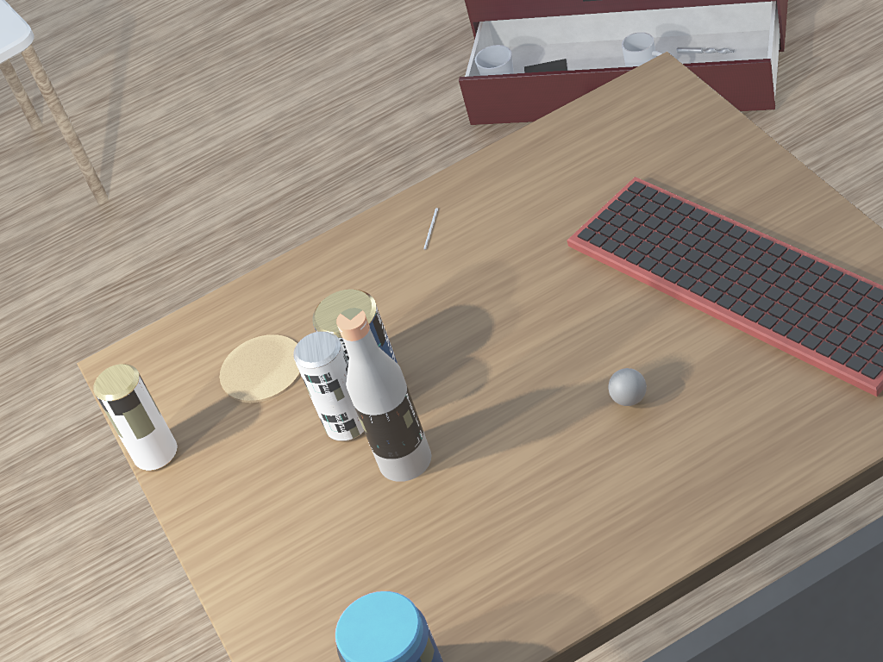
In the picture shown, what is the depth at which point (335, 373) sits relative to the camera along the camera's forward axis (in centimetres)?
175.5

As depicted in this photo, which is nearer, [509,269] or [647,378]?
[647,378]

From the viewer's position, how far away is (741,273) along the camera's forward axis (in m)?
1.850

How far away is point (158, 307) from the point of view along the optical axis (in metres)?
3.327

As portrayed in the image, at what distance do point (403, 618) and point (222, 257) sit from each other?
1961 millimetres

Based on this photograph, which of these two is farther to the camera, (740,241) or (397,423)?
(740,241)

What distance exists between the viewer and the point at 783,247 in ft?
6.113

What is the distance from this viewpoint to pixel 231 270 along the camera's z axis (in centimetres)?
335.4

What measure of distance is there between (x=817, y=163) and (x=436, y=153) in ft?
2.620

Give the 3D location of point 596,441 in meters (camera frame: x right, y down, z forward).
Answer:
(0.167, 0.120, 1.753)

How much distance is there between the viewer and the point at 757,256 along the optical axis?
1.863 meters

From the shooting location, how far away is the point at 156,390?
1.957m

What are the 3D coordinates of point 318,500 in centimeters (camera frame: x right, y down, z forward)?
(-13.5, 18.6, 178.4)

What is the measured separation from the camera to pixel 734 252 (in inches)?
73.98

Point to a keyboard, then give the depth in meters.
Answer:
(742, 279), 1.843 meters

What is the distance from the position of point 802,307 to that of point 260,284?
2.215 feet

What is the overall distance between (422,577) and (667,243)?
0.512 metres

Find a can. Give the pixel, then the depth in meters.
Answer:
[135,416], 1.800 meters
